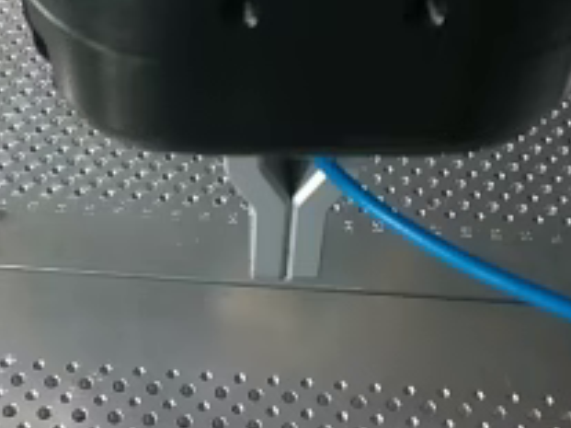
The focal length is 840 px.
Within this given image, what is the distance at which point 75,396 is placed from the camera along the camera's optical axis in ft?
1.569

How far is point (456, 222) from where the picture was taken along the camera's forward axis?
58.9cm

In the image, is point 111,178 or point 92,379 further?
point 111,178

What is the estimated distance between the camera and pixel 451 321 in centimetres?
53.4

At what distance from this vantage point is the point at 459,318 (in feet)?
1.758

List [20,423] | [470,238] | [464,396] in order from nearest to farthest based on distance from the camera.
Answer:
[20,423] → [464,396] → [470,238]

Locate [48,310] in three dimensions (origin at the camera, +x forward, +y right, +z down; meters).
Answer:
(0.514, -0.148, 0.060)

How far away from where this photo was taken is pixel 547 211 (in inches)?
23.72

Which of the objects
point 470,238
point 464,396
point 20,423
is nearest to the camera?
point 20,423

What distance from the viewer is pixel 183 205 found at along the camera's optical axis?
1.902 ft

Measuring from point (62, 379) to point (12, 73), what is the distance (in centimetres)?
28.5

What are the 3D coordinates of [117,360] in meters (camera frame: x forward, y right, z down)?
(0.496, -0.101, 0.088)

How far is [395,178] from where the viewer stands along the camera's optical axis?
61.2 centimetres

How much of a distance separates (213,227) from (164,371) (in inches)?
4.53

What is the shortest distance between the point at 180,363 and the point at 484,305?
0.197 meters

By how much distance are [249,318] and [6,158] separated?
22.1cm

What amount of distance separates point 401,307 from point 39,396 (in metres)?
0.228

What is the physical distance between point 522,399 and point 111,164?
1.037 ft

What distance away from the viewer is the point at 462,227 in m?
0.585

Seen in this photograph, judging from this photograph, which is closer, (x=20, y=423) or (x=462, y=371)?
(x=20, y=423)

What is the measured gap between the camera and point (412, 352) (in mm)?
518

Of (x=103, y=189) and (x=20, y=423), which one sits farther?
(x=103, y=189)

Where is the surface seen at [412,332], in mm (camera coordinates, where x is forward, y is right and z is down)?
(527, 78, 74)
